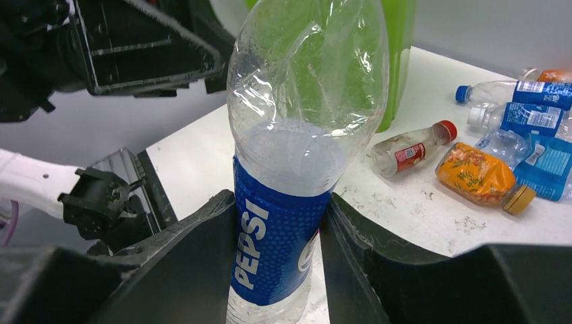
Out of the spot at pixel <63, 287> and the spot at pixel <235, 196>, the one further from the camera is the spot at pixel <235, 196>.
Comparing how far the spot at pixel <278, 302> and the spot at pixel <100, 42> are from the camera, the nearer is the spot at pixel <278, 302>.
From the lens, the spot at pixel <498, 251> is about 3 cm away.
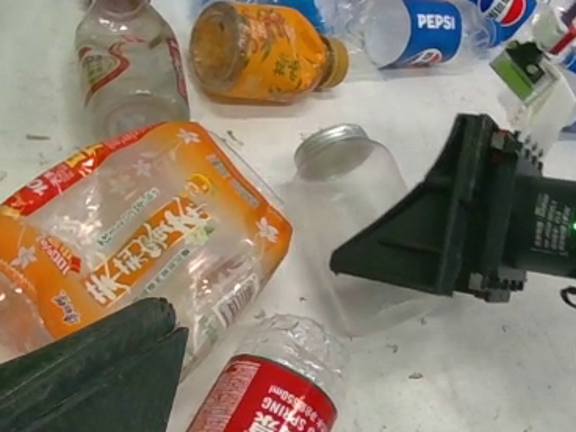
Out of the spot at pixel <143, 387> and the spot at pixel <523, 295>, the one further from the camera is the spot at pixel <523, 295>.
Comparing how far the spot at pixel <227, 238> and the spot at pixel <417, 11> are from the camera, the nearer is the spot at pixel <227, 238>.
From the lens, the spot at pixel <326, 172> is about 47 cm away.
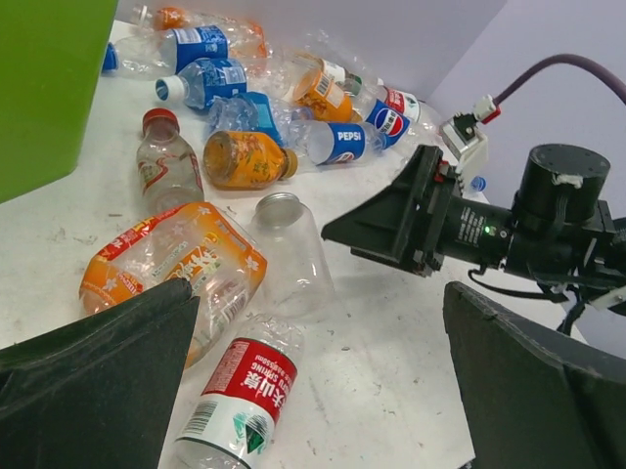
Out of the spot at pixel <11, 368> and the spot at pixel <122, 366>, the one further from the camera is the spot at pixel <122, 366>.
Comparing how far the spot at pixel <483, 236> and the spot at pixel <354, 122> are from the camera, the nearer is the spot at pixel <483, 236>.
From the lens, the spot at pixel <326, 281> is about 50 cm away.
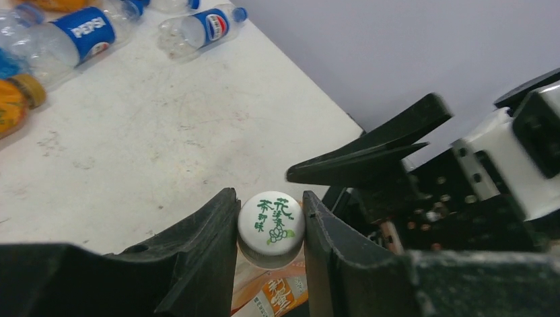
Out of the spot at pixel <435, 227> and the spot at pixel <327, 142>, the one further from the camera is the spot at pixel <327, 142>.
Comparing how far the spot at pixel <480, 170> and the spot at pixel <508, 21> are from the camera, the nearer is the spot at pixel <480, 170>.
From the lens, the spot at pixel <380, 217> is about 23 cm away.
